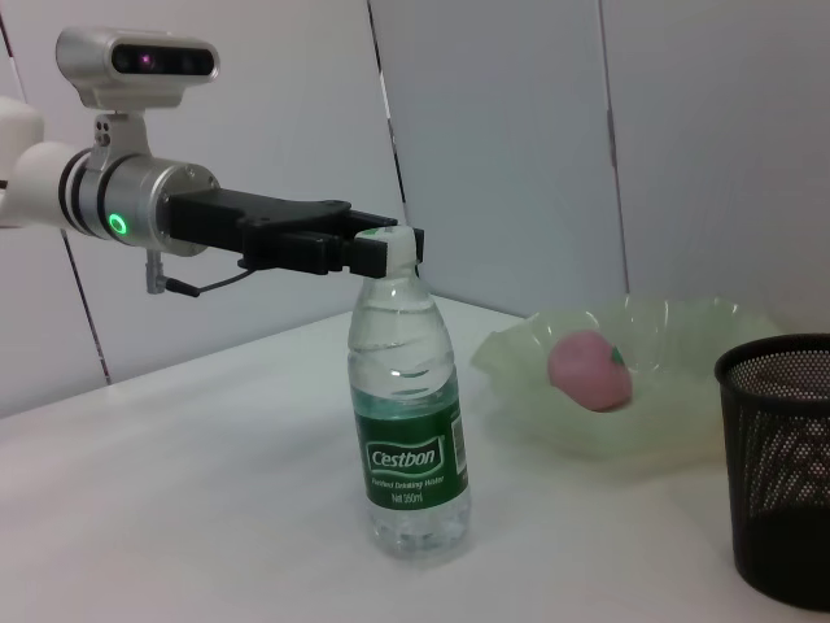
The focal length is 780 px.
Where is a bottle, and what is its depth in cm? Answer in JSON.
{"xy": [409, 415], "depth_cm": 41.9}
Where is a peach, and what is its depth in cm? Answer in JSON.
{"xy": [590, 367], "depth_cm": 57.9}
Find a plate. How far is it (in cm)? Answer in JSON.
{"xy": [675, 430], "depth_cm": 53.0}
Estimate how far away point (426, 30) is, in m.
0.858
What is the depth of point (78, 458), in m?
0.680
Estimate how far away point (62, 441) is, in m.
0.725
